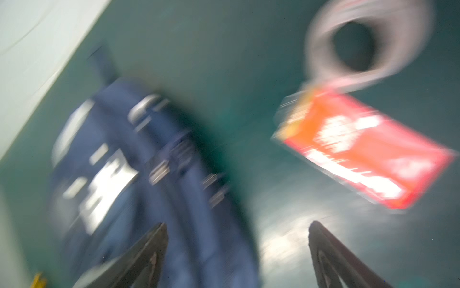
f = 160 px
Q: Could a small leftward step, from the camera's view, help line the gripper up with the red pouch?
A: no
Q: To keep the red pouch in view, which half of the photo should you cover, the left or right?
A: left
